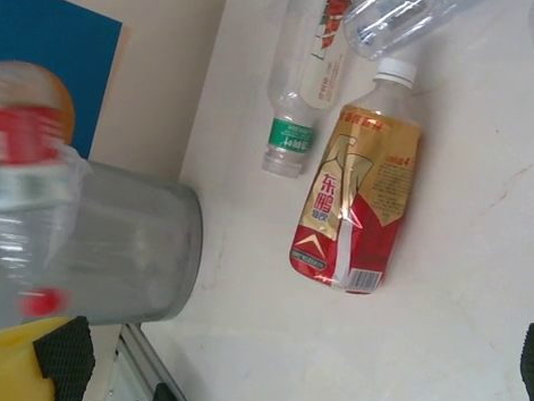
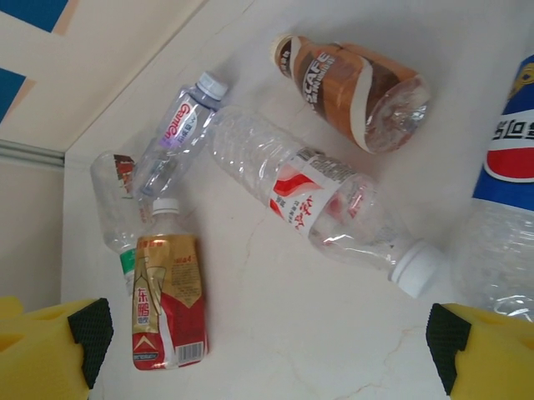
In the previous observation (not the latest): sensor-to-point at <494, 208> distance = 290mm.
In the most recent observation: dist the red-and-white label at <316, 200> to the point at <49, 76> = 590mm.
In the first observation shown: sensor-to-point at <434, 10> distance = 331mm.
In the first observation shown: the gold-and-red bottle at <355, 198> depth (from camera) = 327mm.
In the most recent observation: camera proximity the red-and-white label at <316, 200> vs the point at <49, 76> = The red-and-white label at <316, 200>.
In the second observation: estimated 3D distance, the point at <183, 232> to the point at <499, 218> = 306mm.
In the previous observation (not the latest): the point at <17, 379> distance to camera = 76mm.
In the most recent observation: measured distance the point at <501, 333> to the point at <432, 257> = 123mm.
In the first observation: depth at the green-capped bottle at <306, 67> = 410mm.
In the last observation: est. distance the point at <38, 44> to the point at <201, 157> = 349mm.
